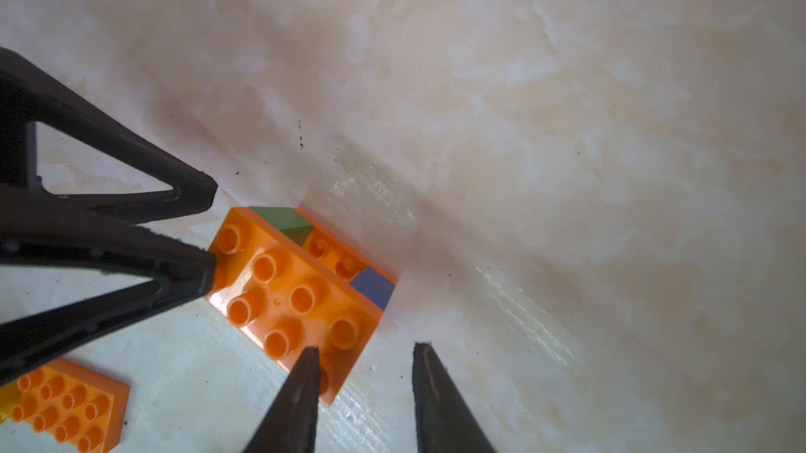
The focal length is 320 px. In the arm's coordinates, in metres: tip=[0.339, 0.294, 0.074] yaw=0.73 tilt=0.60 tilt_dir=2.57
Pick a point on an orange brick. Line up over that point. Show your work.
Orange brick: pixel (297, 307)
Where the gripper would land: (366, 362)
Gap right in the image ≈ -0.023 m
Gap up in the image ≈ 0.015 m
Image right, in the arm's axes = (cos(yaw), sin(yaw)) = (cos(0.73), sin(0.73)) = (0.745, 0.667)
Image up, in the arm's axes = (-sin(yaw), cos(yaw)) = (-0.667, 0.745)
Move = gap right × image right + gap up × image up = -0.023 × (0.745, 0.667) + 0.015 × (-0.667, 0.745) = (-0.027, -0.004) m
Target = tip + move = (0.339, 0.294) + (-0.027, -0.004) = (0.312, 0.290) m
Length of the move = √((-0.027)² + (-0.004)²) = 0.027 m
Lined up to begin with (within 0.02 m)? 0.027 ≥ 0.02, so no
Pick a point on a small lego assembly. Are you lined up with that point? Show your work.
Small lego assembly: pixel (71, 405)
Where the gripper would land: (366, 362)
Gap right in the image ≈ -0.174 m
Gap up in the image ≈ -0.055 m
Image right, in the arm's axes = (cos(yaw), sin(yaw)) = (cos(0.73), sin(0.73)) = (0.745, 0.667)
Image up, in the arm's axes = (-sin(yaw), cos(yaw)) = (-0.667, 0.745)
Move = gap right × image right + gap up × image up = -0.174 × (0.745, 0.667) + (-0.055) × (-0.667, 0.745) = (-0.093, -0.157) m
Target = tip + move = (0.339, 0.294) + (-0.093, -0.157) = (0.246, 0.137) m
Length of the move = √((-0.093)² + (-0.157)²) = 0.182 m
Lined up (within 0.02 m)? 0.182 ≥ 0.02, so no
